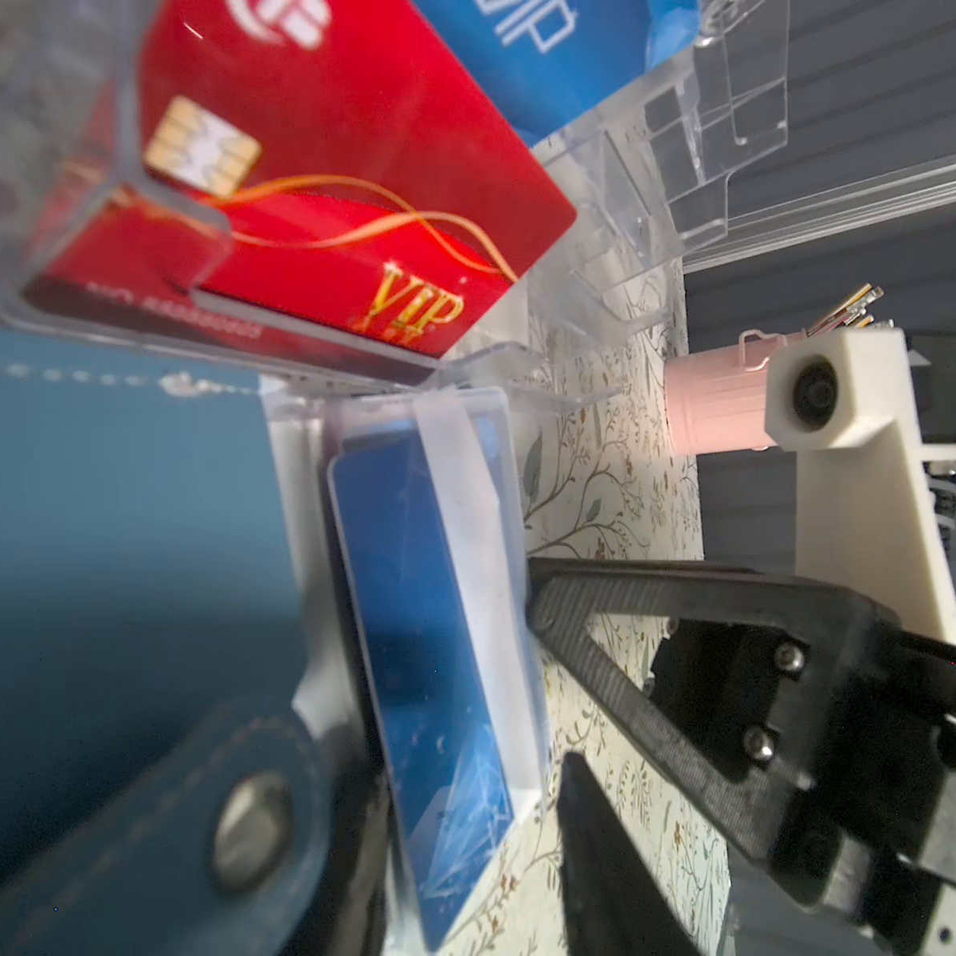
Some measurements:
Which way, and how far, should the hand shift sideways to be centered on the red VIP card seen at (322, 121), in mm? left 18
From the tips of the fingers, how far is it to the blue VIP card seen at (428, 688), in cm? 1.9
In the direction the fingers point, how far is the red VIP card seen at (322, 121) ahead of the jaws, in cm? 1.9
